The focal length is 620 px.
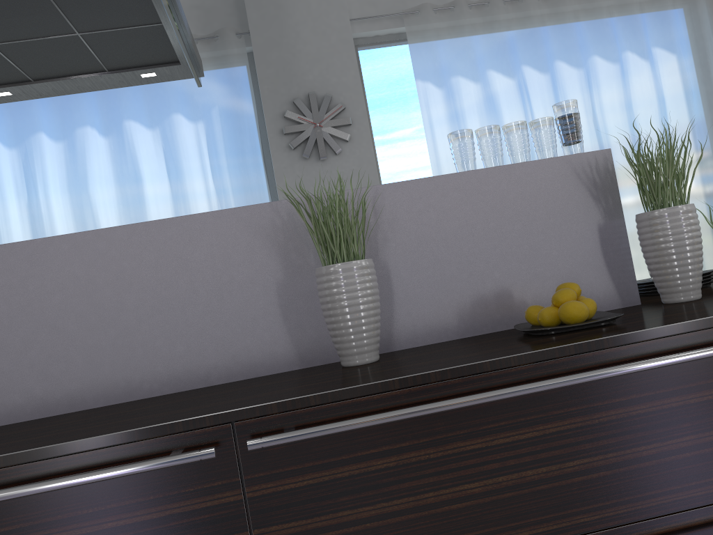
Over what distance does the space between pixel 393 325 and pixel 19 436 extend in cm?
90

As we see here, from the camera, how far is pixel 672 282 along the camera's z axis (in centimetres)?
159

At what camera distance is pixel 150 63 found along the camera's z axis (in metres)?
2.41

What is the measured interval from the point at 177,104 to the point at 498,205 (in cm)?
351

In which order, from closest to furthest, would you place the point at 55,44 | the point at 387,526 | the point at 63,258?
the point at 387,526
the point at 63,258
the point at 55,44

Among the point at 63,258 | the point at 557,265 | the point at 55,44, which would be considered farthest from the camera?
the point at 55,44

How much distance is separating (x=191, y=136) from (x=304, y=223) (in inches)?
126

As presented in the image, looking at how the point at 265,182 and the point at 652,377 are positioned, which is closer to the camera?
the point at 652,377

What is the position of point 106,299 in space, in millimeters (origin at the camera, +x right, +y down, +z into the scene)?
(-636, 82, 1572)

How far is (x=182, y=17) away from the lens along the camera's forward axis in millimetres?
2088

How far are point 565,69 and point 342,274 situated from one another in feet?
13.7

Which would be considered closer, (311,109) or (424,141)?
(311,109)

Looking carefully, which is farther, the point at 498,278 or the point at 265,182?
the point at 265,182

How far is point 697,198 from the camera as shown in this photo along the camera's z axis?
16.2 feet

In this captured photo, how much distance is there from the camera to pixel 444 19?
4829mm

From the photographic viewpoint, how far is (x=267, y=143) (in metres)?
4.77

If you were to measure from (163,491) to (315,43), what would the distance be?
406 centimetres

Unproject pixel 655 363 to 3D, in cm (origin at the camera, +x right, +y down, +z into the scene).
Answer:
(57, 18, 117)

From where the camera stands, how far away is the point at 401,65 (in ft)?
16.2

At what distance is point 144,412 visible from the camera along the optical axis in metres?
1.31

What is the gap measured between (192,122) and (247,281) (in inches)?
127

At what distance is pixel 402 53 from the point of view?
4959 mm

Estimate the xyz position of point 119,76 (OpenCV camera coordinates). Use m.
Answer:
(-0.94, -0.76, 2.45)
